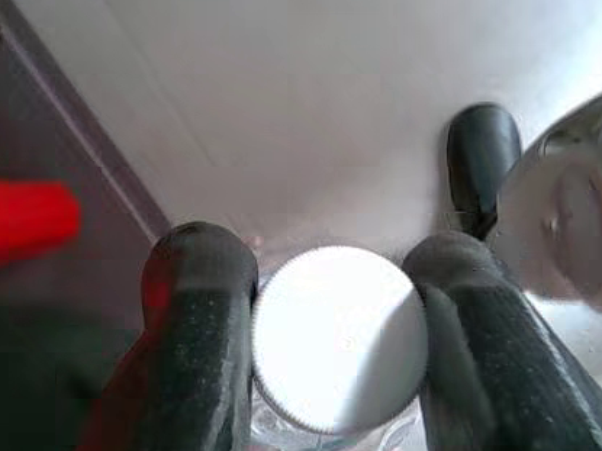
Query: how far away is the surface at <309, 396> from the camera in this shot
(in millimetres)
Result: about 80 millimetres
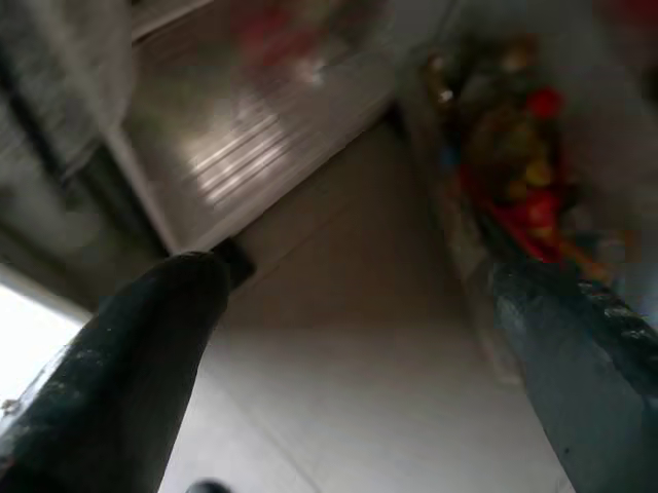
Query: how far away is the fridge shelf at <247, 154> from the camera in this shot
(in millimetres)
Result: about 669 millimetres
